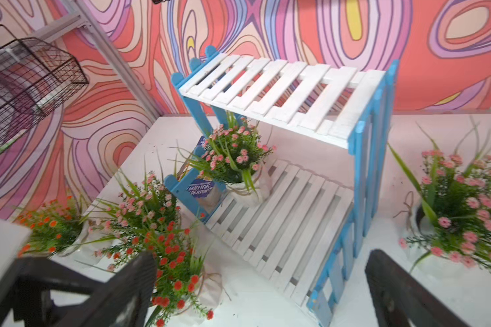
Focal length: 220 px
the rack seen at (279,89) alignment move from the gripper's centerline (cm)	2 to the right; 1 up
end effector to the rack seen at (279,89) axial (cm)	21
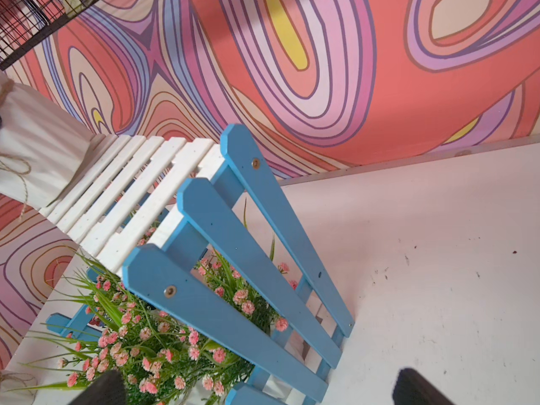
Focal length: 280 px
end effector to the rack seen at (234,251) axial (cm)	8
